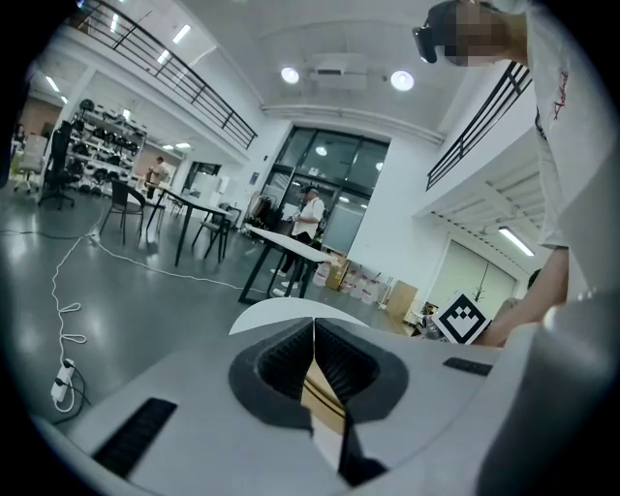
Comparing how far the spot at column 283, row 146 and the spot at column 318, row 121 are from the camera, the farther is the spot at column 283, row 146.
The distance separating the spot at column 318, row 121 and the spot at column 333, row 167 is roughly 174 centimeters.
Measured point to point, the spot at column 383, row 265 and the spot at column 283, row 146 are 509 centimeters apart.
